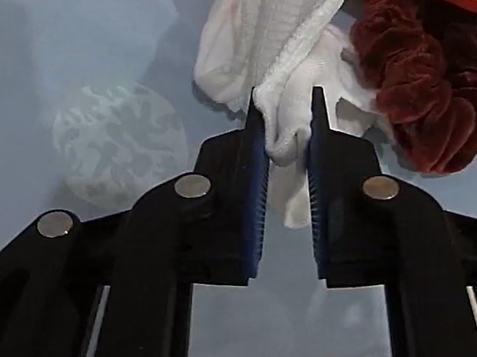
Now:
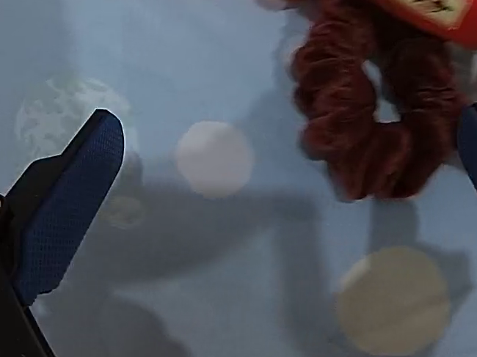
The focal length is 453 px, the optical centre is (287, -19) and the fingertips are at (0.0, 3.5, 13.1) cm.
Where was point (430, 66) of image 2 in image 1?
[472, 46]
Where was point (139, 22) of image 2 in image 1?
[176, 22]
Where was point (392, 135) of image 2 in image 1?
[462, 106]
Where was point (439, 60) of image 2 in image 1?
out of view
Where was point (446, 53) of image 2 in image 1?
out of view
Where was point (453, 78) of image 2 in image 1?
out of view
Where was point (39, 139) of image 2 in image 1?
[82, 150]
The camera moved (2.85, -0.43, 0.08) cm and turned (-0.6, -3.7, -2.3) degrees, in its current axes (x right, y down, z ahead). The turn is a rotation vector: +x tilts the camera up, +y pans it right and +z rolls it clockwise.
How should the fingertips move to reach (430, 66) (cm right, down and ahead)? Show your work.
In image 1: (472, 46)
Lens distortion: too large to triangulate
Depth ≈ 16.2 cm
Right of the camera ≈ 5.4 cm
Down from the camera ≈ 3.2 cm
From the fingertips = (right, down, depth) - fingertips = (5.4, 3.2, 16.2) - (0.0, 3.5, 13.1) = (5.4, -0.3, 3.1) cm
Is that point where the fingertips would close? no
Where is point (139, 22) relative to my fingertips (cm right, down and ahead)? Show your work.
In image 1: (176, 22)
Lens distortion: small
Without the rotation = (176, 22) rotated by (0.6, 3.7, 2.3) degrees = (205, 13)
Parallax in x = 205 - 139 = 66 px
Pixels from centre = 205 - 287 = -82 px
Depth = (focal length * move right - pixels from centre * move ahead) / parallax = (453 * 2.85 - (-82) * 0.08) / 66 = (1291.05 - (-6.56)) / 66 = 1297.61 / 66 = 19.7 cm
Right of the camera ≈ -6.7 cm
Down from the camera ≈ 1.8 cm
From the fingertips = (right, down, depth) - fingertips = (-6.7, 1.8, 19.7) - (0.0, 3.5, 13.1) = (-6.7, -1.7, 6.6) cm
Is that point where the fingertips would close? no
